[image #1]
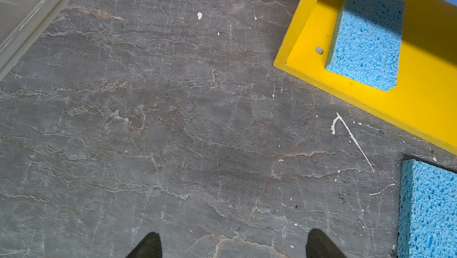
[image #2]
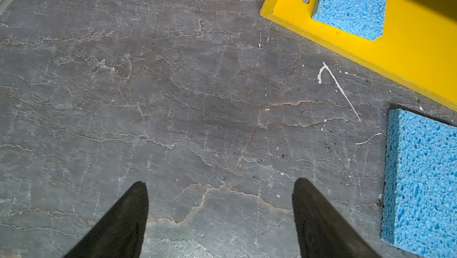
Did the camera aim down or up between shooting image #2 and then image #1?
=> up
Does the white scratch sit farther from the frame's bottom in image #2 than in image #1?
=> yes
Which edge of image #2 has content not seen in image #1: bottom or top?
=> bottom
